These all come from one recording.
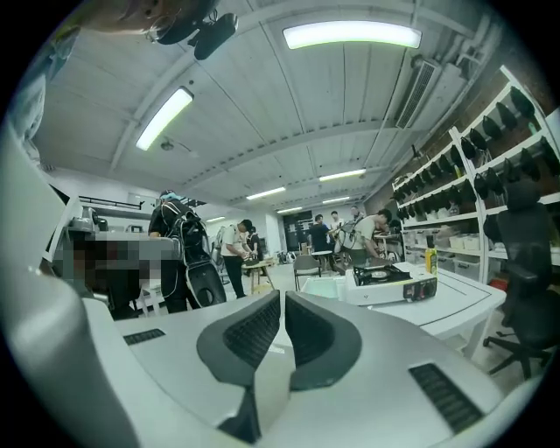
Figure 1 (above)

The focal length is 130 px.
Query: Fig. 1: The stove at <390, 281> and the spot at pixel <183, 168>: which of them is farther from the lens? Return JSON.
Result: {"estimate": "spot at pixel <183, 168>"}
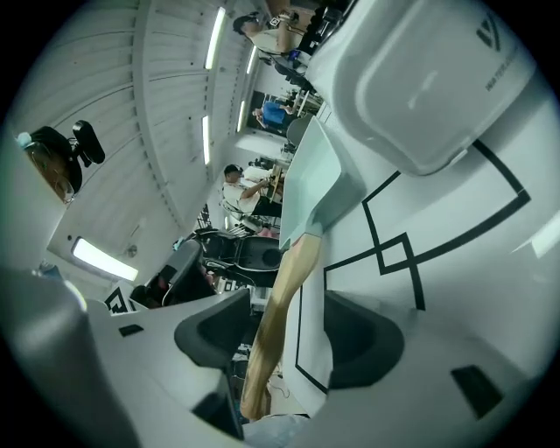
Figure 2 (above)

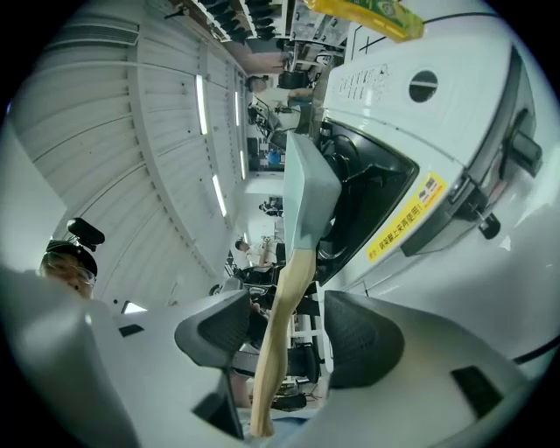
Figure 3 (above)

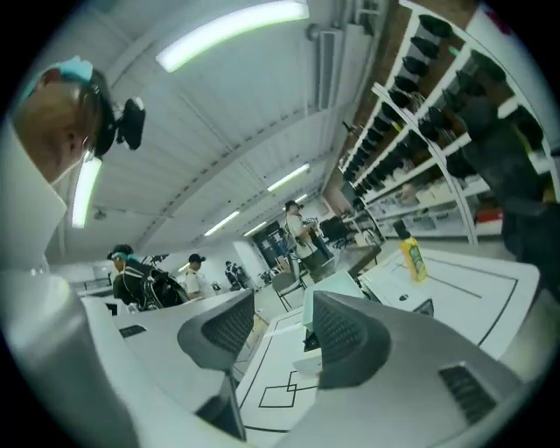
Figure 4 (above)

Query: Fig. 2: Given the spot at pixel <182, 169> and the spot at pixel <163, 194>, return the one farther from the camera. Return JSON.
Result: {"estimate": "spot at pixel <182, 169>"}
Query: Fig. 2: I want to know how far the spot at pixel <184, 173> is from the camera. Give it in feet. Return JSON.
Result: {"estimate_ft": 9.2}
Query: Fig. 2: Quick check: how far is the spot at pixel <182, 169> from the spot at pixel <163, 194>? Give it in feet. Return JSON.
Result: {"estimate_ft": 2.8}
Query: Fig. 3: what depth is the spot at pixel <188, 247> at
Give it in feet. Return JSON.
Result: {"estimate_ft": 8.8}
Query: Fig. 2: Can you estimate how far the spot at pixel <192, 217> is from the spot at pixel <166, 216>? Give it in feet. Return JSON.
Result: {"estimate_ft": 3.5}
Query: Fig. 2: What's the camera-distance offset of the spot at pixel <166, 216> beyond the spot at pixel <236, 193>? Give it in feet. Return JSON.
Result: {"estimate_ft": 2.0}
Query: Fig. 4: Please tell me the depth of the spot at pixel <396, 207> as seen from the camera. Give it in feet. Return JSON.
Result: {"estimate_ft": 5.9}
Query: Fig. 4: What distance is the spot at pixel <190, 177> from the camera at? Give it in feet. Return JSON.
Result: {"estimate_ft": 6.6}
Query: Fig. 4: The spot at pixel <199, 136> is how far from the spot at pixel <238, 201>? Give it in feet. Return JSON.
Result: {"estimate_ft": 8.5}
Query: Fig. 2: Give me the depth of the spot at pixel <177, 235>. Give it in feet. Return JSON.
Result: {"estimate_ft": 10.7}
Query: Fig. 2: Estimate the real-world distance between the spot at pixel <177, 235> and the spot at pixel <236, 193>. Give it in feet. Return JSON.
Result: {"estimate_ft": 9.1}
